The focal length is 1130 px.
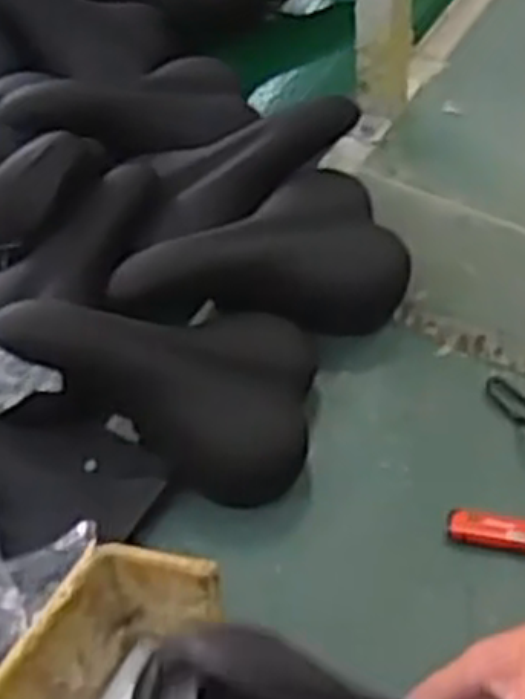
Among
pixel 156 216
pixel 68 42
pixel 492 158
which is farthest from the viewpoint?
pixel 68 42

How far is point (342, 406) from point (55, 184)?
332 mm

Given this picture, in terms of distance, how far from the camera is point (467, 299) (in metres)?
1.018

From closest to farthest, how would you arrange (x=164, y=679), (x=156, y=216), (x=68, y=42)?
(x=164, y=679)
(x=156, y=216)
(x=68, y=42)

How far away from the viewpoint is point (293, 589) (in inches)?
34.68

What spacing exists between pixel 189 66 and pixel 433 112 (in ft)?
0.858

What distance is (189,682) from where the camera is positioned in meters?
0.603

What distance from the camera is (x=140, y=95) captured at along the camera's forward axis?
1108 mm

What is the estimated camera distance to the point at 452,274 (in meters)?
1.038

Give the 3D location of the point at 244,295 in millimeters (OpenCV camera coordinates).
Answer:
(-16, -47, 986)

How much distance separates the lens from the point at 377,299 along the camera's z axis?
39.66 inches

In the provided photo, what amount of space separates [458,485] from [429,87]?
1.544ft

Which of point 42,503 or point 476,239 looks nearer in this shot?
point 42,503

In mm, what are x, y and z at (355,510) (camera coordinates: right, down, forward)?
(73, 124, 896)

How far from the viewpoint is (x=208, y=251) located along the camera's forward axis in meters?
0.961

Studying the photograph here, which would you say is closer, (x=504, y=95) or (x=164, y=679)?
(x=164, y=679)

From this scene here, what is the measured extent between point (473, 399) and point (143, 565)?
0.392 metres

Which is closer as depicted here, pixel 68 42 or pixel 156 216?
pixel 156 216

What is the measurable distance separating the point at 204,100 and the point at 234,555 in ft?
1.549

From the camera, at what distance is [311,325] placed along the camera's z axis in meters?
1.006

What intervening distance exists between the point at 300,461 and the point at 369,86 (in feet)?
1.396

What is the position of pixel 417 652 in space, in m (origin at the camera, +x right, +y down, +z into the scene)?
(0.116, 0.225, 0.873)

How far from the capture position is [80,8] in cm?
126.9
